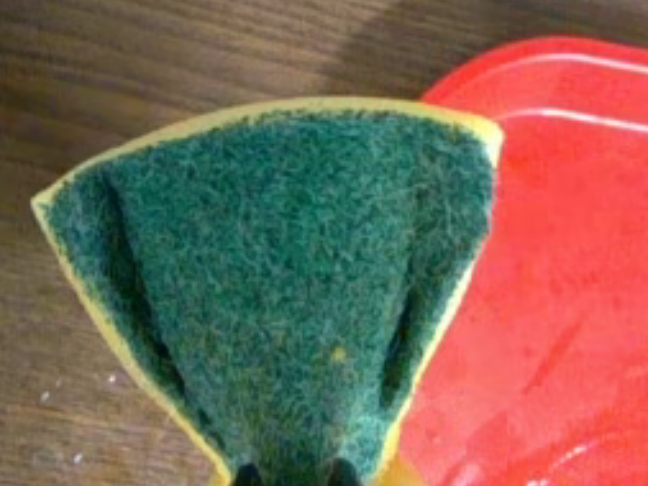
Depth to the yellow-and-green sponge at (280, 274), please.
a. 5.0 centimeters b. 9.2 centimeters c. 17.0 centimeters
b
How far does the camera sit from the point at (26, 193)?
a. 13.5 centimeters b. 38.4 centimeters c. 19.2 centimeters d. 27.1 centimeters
c
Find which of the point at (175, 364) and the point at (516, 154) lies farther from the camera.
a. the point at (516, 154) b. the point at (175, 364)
a
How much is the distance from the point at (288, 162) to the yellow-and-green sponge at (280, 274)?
1.3 centimeters
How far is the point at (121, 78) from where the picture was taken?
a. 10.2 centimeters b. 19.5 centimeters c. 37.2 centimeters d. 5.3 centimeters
b
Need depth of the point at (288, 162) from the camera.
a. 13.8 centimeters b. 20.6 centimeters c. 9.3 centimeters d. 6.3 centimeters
c
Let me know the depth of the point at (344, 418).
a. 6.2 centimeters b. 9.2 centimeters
b
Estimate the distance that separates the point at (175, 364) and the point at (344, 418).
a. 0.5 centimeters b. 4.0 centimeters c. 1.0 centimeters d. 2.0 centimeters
d
